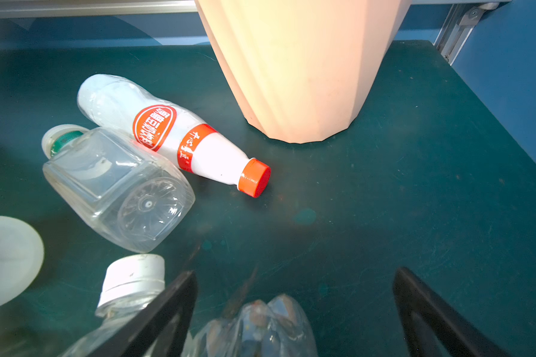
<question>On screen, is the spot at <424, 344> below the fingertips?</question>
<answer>Yes.</answer>
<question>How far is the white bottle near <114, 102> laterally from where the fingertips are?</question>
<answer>It's 162 millimetres to the left.</answer>
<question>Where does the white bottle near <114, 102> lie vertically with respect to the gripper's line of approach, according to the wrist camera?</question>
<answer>Nudge it 50 millimetres up.</answer>
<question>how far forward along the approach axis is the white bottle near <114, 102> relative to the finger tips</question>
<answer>135 millimetres or so.</answer>
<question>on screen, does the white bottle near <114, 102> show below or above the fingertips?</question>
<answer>In the frame, the white bottle near <114, 102> is above the fingertips.</answer>
